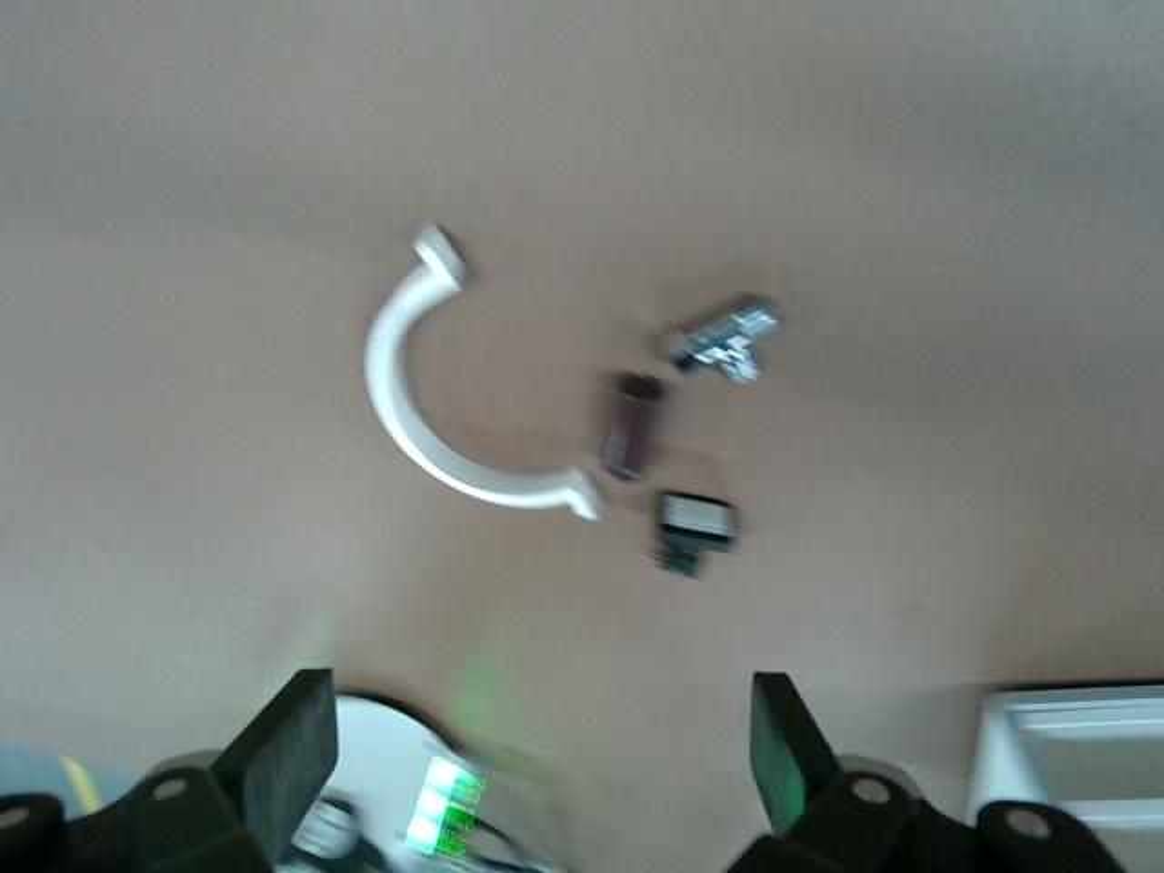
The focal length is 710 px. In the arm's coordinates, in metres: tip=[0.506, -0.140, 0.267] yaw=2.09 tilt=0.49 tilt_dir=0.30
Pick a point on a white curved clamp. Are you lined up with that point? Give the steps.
White curved clamp: at (439, 277)
Going straight down, the gripper lands at: (622, 294)
Offset right in the picture ≈ -0.098 m
Offset up in the picture ≈ 0.014 m
Picture right, in the arm's axes = (cos(yaw), sin(yaw)) = (cos(2.09), sin(2.09)) = (-0.496, 0.868)
Picture up, in the arm's axes = (-sin(yaw), cos(yaw)) = (-0.868, -0.496)
Move = offset right × picture right + offset up × picture up = -0.098 × (-0.496, 0.868) + 0.014 × (-0.868, -0.496) = (0.036, -0.092) m
Goal = tip + move = (0.506, -0.140) + (0.036, -0.092) = (0.542, -0.232) m
Distance to move = √(0.036² + (-0.092)²) = 0.099 m
Lined up (within 0.02 m)? 0.099 ≥ 0.02, so no
